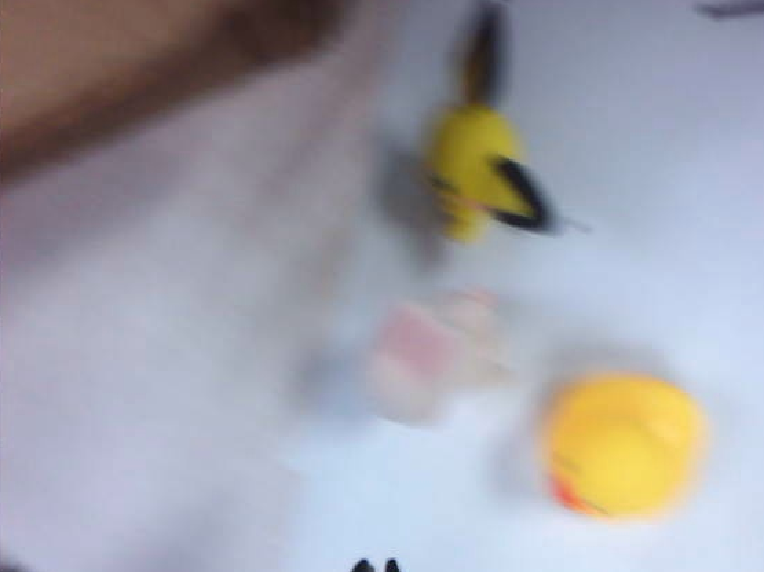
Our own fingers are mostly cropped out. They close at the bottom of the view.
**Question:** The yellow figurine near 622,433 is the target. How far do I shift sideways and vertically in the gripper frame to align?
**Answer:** 5.8 cm to the right, then 3.6 cm down

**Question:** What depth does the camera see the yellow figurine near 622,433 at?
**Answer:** 17.5 cm

